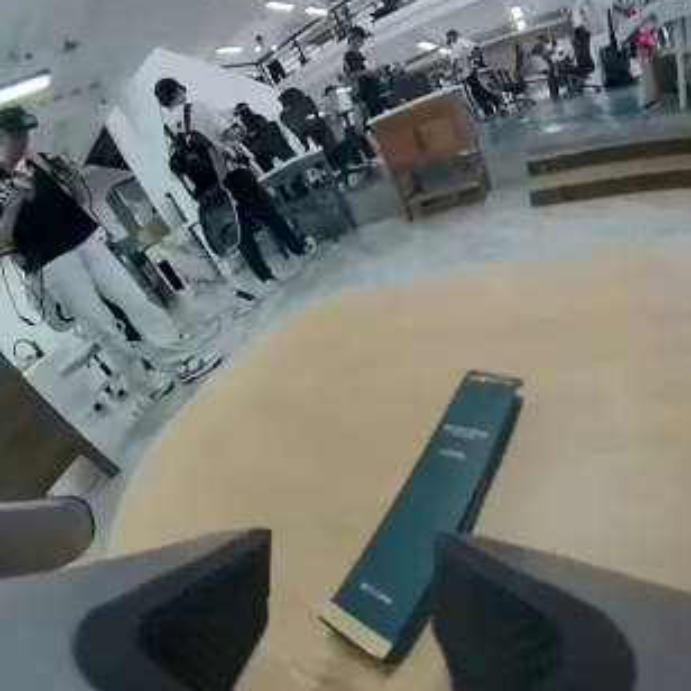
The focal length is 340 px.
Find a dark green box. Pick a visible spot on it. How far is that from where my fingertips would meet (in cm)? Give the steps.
Where the fingertips would meet: pixel (327, 529), depth ≈ 10.7 cm
Dark green box: pixel (436, 503), depth ≈ 17.3 cm
Forward = object depth - fingertip depth = 17.3 - 10.7 = 6.6 cm
Right of the fingertips ≈ 5.4 cm
Down from the fingertips ≈ 1.9 cm
Total distance = √(forward² + right² + down²) = √(6.6² + 5.4² + 1.9²) = 8.7 cm
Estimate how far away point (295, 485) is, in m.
0.26
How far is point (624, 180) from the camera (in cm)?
131.1
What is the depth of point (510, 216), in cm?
169.9
